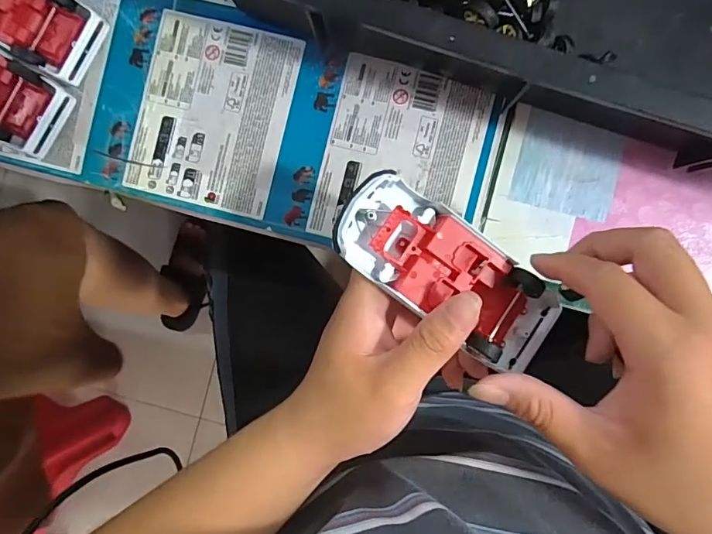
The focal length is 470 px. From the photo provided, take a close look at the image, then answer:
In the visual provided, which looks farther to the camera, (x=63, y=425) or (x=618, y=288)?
(x=63, y=425)

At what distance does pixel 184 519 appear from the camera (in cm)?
27.5

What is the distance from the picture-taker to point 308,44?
0.343 meters

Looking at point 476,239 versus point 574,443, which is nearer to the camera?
point 574,443

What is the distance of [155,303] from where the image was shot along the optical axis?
838mm

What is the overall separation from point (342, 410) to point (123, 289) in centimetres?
61.3

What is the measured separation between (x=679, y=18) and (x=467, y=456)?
331 mm

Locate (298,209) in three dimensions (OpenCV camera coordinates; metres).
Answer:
(-0.042, -0.042, 0.346)

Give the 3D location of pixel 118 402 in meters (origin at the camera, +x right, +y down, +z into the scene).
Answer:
(-0.540, 0.307, 1.073)

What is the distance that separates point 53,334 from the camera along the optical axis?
53.1 cm

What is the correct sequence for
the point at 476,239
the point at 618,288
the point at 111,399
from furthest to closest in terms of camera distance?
1. the point at 111,399
2. the point at 476,239
3. the point at 618,288

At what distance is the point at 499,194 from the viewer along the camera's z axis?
13.26 inches

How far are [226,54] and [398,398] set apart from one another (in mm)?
274

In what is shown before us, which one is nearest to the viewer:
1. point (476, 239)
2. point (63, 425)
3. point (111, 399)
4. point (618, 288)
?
point (618, 288)

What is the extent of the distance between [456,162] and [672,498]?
231mm

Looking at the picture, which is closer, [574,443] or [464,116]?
[574,443]

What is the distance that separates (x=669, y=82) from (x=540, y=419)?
0.258 meters

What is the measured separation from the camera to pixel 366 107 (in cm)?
34.1

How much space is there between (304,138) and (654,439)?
0.901 feet

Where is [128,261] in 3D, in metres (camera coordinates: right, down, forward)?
(-0.356, -0.009, 0.738)

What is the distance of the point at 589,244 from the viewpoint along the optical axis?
0.241m

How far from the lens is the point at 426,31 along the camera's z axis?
24.7 cm

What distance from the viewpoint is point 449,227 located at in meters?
0.244
